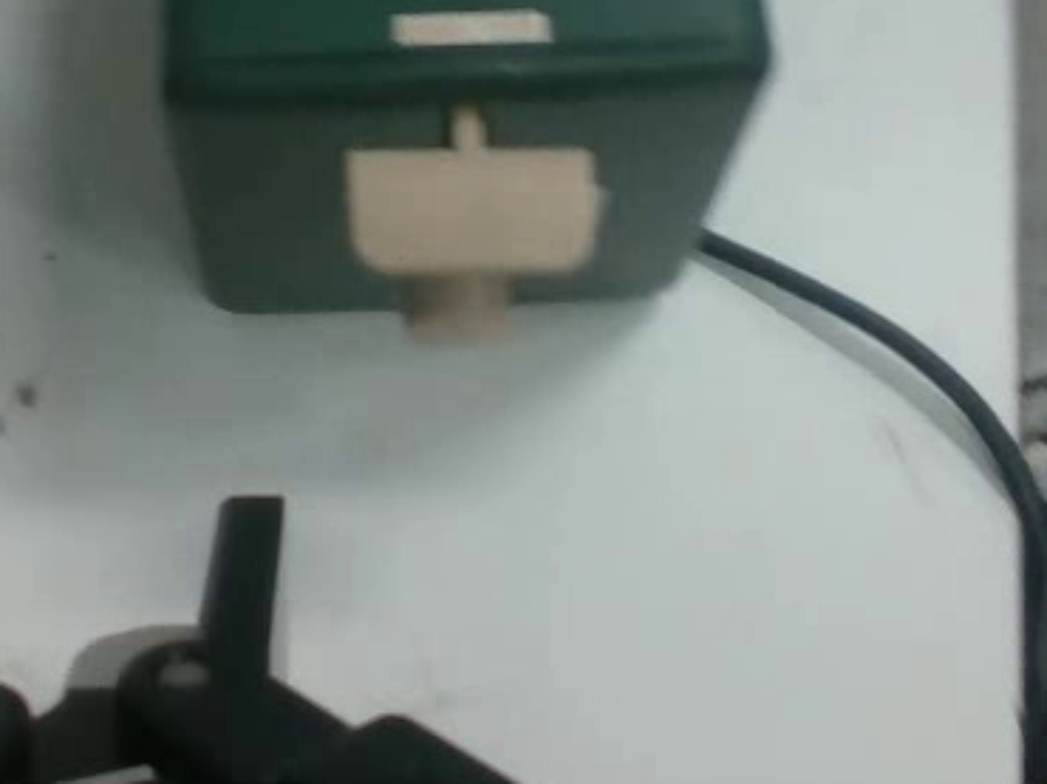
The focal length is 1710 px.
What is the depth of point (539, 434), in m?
0.476
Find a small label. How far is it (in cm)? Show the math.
Position in the image: (428, 26)
Edge pixels: (394, 31), (550, 26)
Size in the image = √((550 − 394)² + (31 − 26)²) = 156 px
Actual size ≈ 3.1 cm
Distance from the camera = focal length × actual size ÷ size in the image = 1710 × 3.1 ÷ 156 = 34.0 cm
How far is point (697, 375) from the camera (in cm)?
48.2
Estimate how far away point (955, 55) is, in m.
0.514
